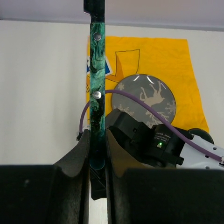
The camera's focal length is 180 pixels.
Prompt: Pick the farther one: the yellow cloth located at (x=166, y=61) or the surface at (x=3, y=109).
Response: The yellow cloth located at (x=166, y=61).

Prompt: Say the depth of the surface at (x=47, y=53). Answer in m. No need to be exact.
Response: Around 0.64 m.

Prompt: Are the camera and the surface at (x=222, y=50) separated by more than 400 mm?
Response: Yes.

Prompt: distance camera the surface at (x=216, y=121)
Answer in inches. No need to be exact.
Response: Around 24 in.

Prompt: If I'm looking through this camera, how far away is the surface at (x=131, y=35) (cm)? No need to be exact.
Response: Around 71 cm.

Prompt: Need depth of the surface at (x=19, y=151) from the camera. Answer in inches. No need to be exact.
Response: Around 20 in.

